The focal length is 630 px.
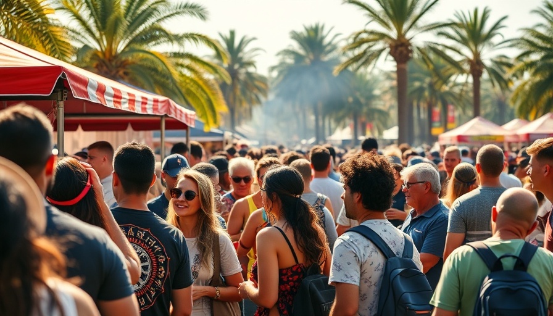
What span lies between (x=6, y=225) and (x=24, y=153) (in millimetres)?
581

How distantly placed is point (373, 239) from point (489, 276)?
0.66m

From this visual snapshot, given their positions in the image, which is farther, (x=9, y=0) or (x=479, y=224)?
(x=9, y=0)

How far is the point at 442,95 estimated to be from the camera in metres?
52.5

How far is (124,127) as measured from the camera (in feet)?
40.9

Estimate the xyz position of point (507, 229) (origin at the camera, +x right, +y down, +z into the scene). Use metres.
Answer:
(1.14, 0.36, 3.13)

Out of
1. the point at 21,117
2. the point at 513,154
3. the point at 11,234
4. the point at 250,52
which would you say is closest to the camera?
the point at 11,234

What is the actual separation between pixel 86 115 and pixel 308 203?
645cm

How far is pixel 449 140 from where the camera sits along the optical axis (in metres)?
26.9

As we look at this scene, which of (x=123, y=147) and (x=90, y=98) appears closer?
(x=123, y=147)

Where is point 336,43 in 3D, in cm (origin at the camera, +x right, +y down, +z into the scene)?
(516, -991, 5484)

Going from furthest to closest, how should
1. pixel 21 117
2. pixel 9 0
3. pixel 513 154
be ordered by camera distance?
pixel 513 154 → pixel 9 0 → pixel 21 117

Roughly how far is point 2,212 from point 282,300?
8.37 feet

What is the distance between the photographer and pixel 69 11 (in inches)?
719

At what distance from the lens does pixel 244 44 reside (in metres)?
47.7

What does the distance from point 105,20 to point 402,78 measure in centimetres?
1321

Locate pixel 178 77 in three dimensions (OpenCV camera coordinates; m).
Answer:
(-3.09, -2.53, 19.89)

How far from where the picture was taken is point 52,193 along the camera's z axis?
9.39ft

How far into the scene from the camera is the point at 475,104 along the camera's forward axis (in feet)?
107

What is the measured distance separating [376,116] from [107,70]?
48.5 metres

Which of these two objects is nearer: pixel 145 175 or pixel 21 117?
pixel 21 117

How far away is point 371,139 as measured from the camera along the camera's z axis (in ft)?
35.0

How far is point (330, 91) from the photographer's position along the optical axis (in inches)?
2217
